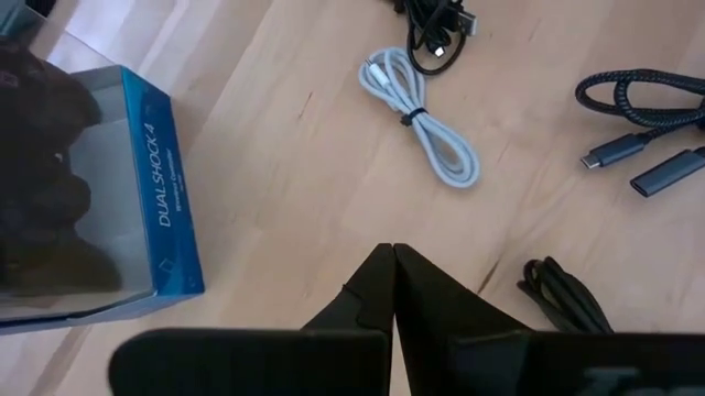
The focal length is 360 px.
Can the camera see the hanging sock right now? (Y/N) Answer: N
How far from the camera would you say the surface at (180, 21) is? Tell me briefly. Answer: Maybe 32.7 cm.
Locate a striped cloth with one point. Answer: I'd need a view that shows the striped cloth, and this one doesn't.
The black coil located at (564, 296) and the surface at (438, 237): distance? Tell me briefly. Answer: Roughly 7.7 cm.
Measure the surface at (613, 182) to the surface at (88, 128), straight line. Tell me briefly. Answer: Just about 33.2 cm.
